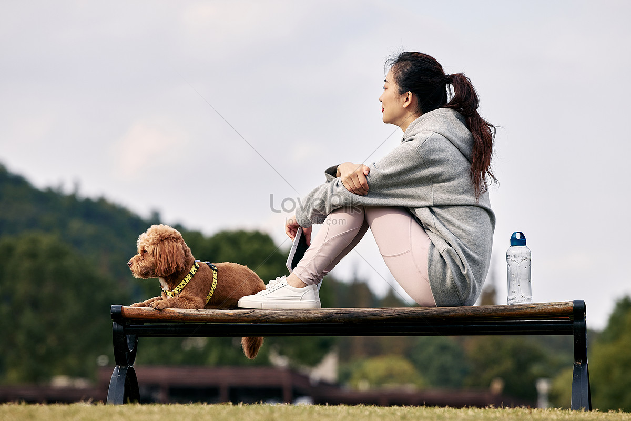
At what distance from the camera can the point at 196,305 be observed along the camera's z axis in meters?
8.43

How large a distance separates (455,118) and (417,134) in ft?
1.40

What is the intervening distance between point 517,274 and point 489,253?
27.7 inches

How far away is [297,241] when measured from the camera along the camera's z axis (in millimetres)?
8945

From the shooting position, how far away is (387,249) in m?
8.12

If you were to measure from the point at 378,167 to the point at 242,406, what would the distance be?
69.8 inches

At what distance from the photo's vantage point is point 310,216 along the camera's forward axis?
8.44m

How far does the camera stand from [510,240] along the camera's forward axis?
8.91 meters

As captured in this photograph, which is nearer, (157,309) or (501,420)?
(501,420)

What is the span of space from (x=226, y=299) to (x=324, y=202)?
122cm

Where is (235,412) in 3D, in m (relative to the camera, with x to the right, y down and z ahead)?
(-0.44, 1.11, 6.79)

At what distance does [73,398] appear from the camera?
5581cm

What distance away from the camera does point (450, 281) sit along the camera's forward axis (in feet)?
25.4

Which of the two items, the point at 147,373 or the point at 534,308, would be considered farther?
the point at 147,373

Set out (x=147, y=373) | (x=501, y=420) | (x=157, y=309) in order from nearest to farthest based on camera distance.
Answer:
(x=501, y=420) < (x=157, y=309) < (x=147, y=373)

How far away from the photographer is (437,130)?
8.20m

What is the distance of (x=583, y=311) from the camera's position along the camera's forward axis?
7180mm

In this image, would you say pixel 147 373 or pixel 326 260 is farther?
pixel 147 373

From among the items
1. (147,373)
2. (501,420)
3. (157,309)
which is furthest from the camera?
(147,373)

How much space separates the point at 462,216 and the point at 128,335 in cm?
244

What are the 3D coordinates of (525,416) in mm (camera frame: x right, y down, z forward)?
(1151, 1131, 6758)

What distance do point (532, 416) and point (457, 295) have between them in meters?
1.28

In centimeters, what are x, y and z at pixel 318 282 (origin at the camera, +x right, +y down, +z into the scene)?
(2, 50, 859)
